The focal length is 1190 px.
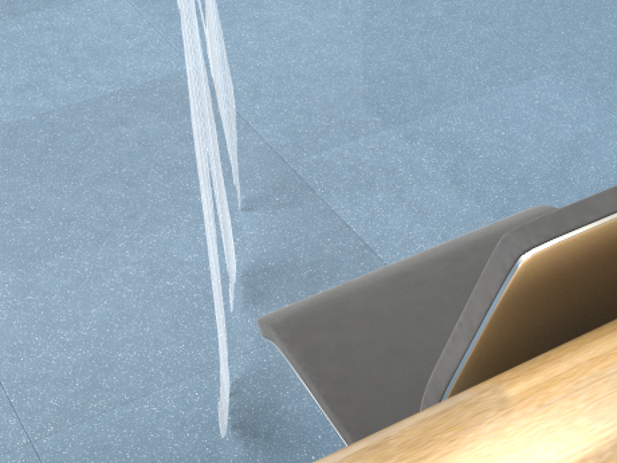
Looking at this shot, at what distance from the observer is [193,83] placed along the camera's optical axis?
70.2 inches

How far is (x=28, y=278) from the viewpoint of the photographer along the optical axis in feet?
7.76

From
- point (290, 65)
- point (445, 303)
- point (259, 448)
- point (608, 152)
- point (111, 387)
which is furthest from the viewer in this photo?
point (290, 65)

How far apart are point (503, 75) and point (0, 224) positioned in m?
1.22

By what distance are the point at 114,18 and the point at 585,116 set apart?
128cm

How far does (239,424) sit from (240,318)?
0.27 meters

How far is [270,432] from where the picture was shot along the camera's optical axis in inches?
79.0

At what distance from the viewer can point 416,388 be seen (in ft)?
5.00

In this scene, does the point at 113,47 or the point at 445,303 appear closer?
the point at 445,303

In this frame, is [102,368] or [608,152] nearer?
[102,368]

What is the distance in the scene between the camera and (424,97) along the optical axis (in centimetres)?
282

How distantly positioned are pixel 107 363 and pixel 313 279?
1.37ft

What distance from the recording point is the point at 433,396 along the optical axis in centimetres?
120

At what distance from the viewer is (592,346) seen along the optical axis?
1.01 meters

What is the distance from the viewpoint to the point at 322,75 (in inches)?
115

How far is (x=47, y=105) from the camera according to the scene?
2.87 meters

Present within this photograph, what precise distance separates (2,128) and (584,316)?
1920 millimetres

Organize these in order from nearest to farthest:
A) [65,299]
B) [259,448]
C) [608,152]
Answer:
[259,448], [65,299], [608,152]

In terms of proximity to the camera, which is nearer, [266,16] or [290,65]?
[290,65]

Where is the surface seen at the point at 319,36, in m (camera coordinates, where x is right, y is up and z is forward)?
(0.03, 0.50, 3.08)

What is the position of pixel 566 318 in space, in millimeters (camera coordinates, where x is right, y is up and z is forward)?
(254, -86, 1152)

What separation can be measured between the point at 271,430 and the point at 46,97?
1.23m

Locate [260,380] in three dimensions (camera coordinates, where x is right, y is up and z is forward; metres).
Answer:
(-0.08, -0.26, 2.11)
